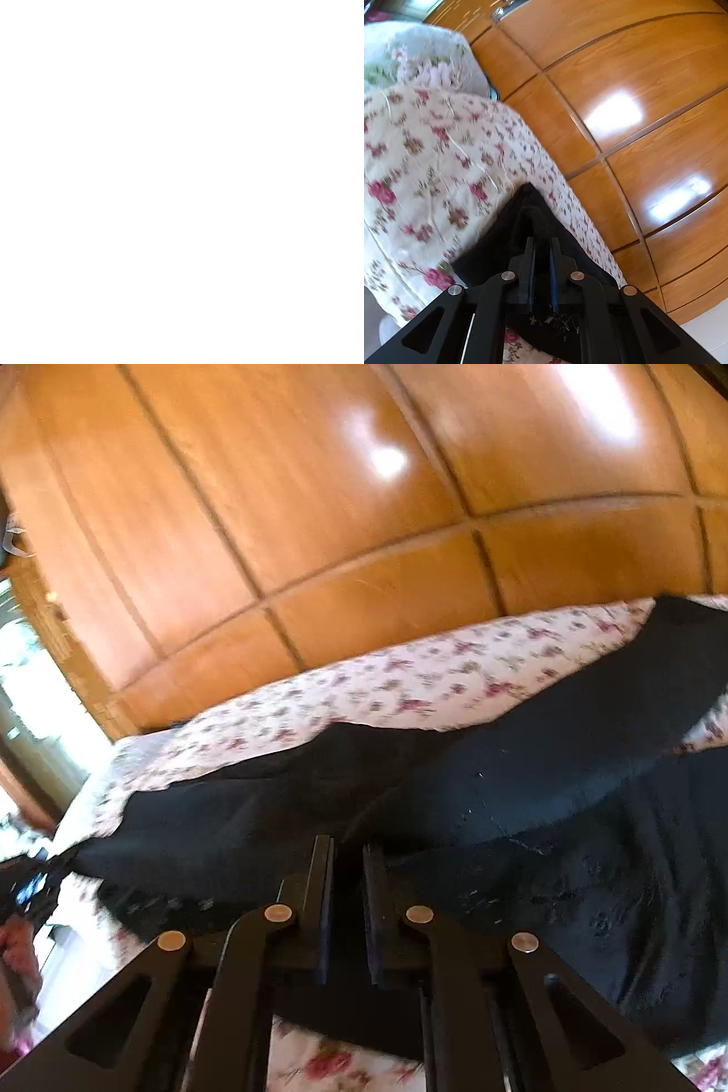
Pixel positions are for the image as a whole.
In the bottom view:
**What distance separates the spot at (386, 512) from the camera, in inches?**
17.0 in

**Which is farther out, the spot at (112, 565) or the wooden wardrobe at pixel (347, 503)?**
the spot at (112, 565)

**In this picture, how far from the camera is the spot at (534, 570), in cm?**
41.4 cm

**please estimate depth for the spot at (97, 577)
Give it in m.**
0.645 m

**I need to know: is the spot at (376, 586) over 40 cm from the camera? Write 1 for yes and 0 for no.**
1

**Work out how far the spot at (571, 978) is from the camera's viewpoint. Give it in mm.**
48 mm

